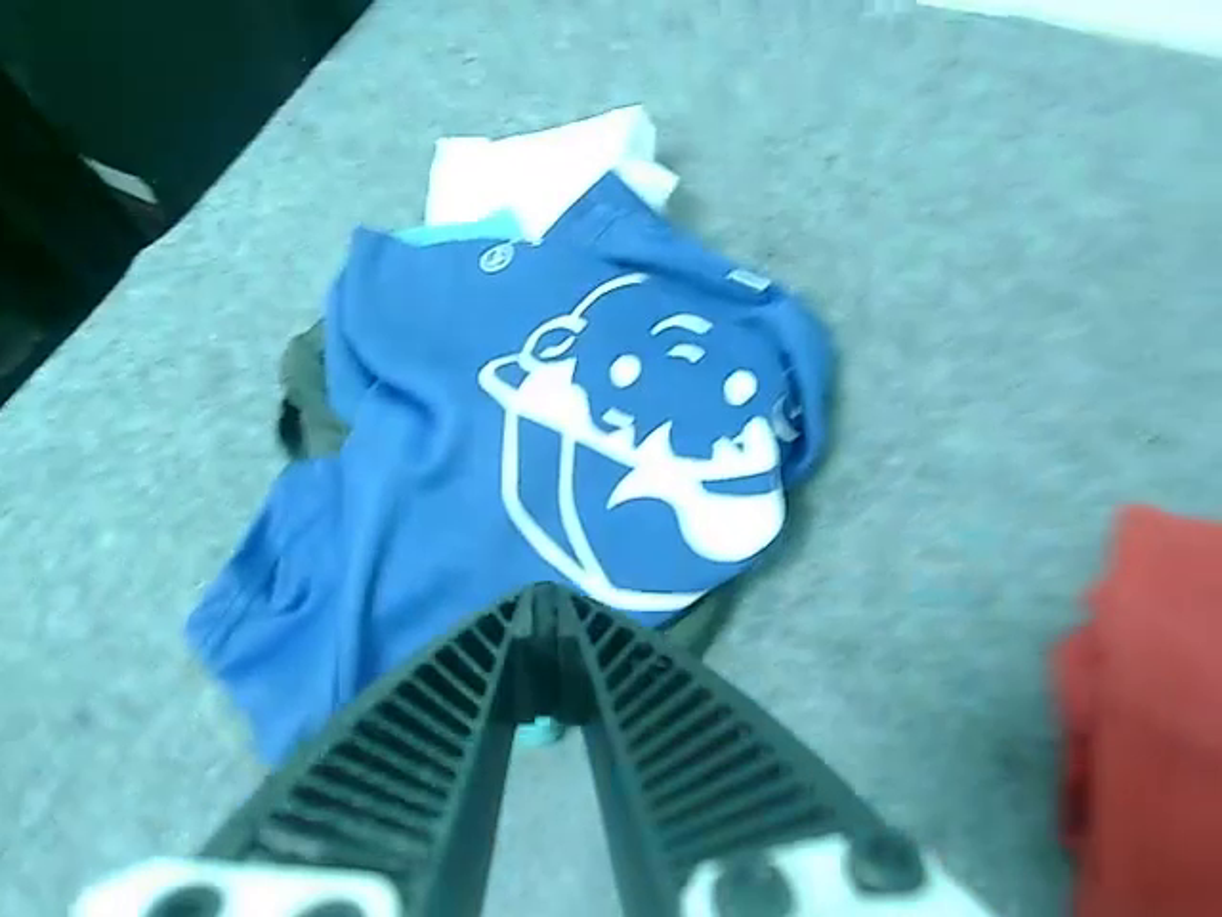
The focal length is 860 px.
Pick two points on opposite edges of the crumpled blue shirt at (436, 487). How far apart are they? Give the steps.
True size: about 26.2 cm
Opposite edges: (215, 675), (715, 252)
Size in the image = sqrt((715 - 215)^2 + (675 - 252)^2) = 655 px
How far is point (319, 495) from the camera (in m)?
0.338
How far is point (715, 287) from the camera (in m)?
0.345
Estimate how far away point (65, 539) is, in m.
0.399
